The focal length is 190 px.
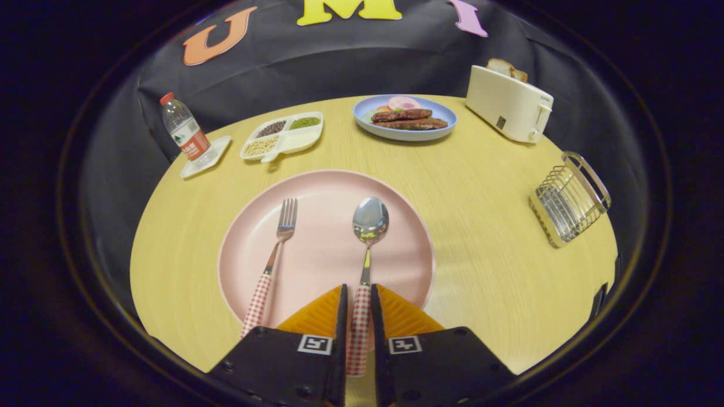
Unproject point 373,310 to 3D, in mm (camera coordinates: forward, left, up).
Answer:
(101, -7, -76)

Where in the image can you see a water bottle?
[182,130]

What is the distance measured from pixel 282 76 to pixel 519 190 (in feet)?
2.338

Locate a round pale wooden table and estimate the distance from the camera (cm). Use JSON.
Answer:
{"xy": [486, 237], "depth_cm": 17.5}

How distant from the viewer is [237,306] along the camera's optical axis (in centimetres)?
11.5

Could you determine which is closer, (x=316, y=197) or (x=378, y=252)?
(x=378, y=252)

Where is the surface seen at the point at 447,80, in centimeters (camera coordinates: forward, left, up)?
(52.3, -32.9, 54.7)

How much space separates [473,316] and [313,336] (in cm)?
14.6

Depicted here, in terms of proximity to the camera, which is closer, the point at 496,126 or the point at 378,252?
the point at 378,252

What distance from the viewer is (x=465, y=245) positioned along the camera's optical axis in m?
0.173

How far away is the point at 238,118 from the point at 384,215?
2.254ft

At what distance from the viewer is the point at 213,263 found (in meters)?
0.164

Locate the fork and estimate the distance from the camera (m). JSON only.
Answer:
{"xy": [273, 260], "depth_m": 0.157}

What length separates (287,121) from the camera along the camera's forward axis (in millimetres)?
350

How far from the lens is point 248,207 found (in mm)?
181

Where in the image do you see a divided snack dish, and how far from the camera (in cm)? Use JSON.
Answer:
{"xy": [283, 135], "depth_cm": 30.8}

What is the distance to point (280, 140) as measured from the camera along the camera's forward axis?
0.974 feet

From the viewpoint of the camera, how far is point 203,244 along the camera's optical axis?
0.181m

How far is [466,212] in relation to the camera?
0.656 feet

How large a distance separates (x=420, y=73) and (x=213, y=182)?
728 mm

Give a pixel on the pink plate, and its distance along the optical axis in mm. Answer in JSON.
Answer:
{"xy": [327, 190], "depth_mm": 216}

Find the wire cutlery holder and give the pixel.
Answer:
(570, 200)

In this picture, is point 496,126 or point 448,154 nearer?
point 448,154
